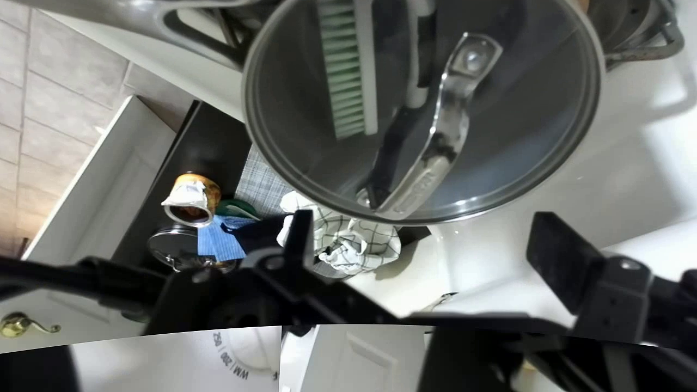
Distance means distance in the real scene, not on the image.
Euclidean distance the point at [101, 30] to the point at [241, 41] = 119 millimetres
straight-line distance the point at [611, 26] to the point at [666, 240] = 159 millimetres
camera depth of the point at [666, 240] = 264 millimetres
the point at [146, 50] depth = 328 millimetres
